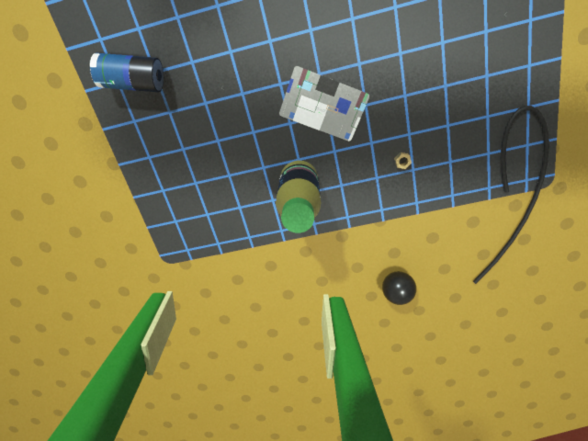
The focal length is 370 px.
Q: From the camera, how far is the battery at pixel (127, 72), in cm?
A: 35.8 cm
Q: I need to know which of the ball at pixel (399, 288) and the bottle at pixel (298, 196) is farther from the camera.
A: the ball
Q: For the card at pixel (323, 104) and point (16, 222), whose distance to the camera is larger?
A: point (16, 222)
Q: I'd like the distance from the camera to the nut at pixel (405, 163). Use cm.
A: 41.8 cm
